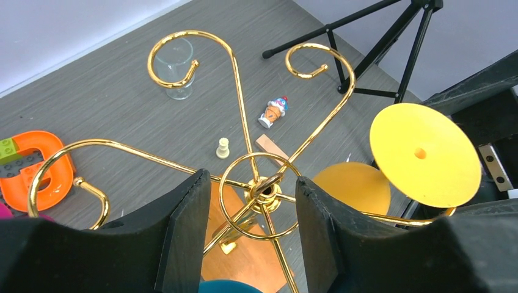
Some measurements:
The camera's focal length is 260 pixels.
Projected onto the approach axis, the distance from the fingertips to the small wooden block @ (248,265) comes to 45 millimetres.
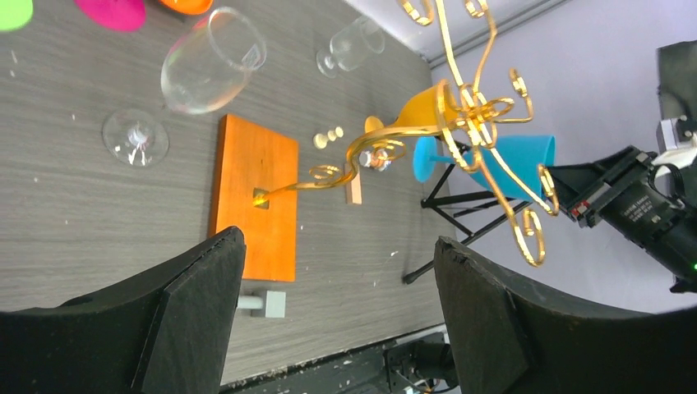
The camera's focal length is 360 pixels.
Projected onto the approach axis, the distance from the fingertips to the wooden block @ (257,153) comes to 278 millimetres.
